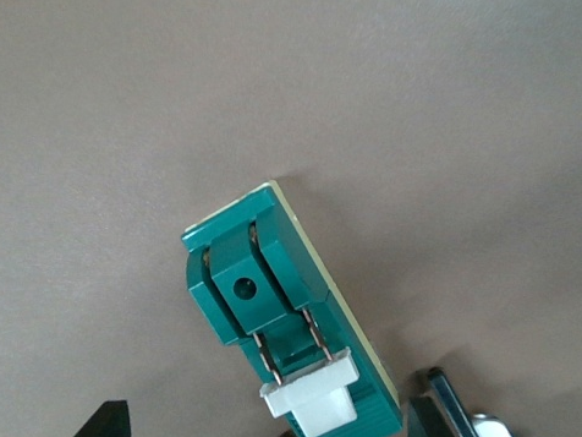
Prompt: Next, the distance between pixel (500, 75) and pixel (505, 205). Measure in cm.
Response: 5.5 cm

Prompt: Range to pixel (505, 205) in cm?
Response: 20.6 cm

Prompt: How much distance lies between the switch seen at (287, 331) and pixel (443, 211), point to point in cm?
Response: 8.7 cm

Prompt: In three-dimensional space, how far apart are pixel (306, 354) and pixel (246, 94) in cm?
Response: 11.5 cm

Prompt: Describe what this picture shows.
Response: A teal electrical knife switch with a white handle lies on a plain greyish-brown surface, with dark gripper parts visible at the bottom edge.

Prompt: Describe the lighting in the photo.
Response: Soft and fairly dim, with faint shadows.

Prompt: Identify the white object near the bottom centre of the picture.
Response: It is the white handle of a switch.

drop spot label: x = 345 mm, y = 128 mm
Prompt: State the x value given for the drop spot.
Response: The x value for the drop spot is 345 mm.

